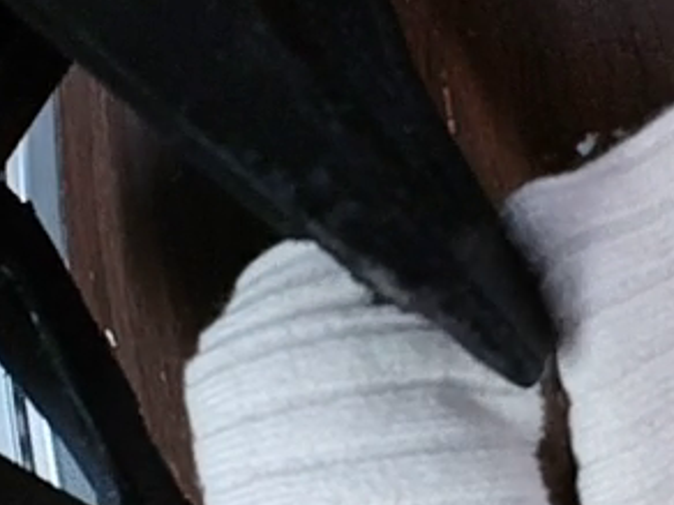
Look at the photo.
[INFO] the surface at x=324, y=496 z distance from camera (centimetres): 7.6
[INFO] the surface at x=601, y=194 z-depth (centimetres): 8.0
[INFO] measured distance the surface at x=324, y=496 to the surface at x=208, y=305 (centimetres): 6.7
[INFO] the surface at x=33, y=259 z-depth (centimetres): 12.2
